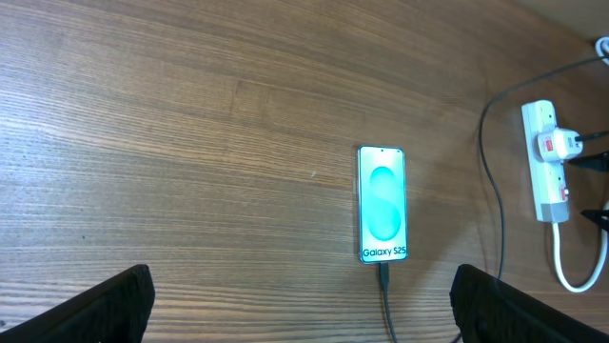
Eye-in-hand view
[request] How far is the phone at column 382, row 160 from where the picture was taken?
[reply] 39.8cm
[request] State whether the phone appears left or right of the gripper.
[reply] right
